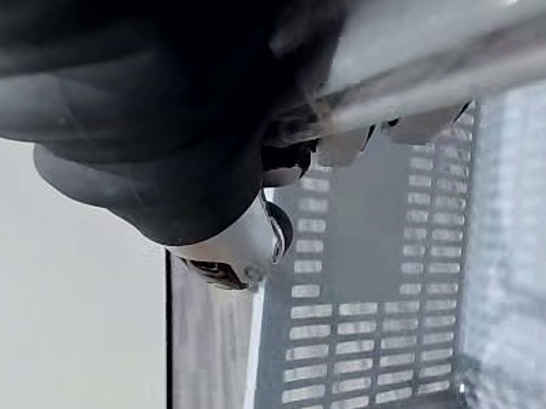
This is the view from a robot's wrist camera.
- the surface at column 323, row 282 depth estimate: 27.4 centimetres.
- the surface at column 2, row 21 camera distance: 4.9 centimetres.
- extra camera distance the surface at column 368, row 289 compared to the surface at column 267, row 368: 4.3 centimetres.
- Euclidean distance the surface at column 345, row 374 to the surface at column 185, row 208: 25.0 centimetres.
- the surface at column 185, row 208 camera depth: 7.6 centimetres.
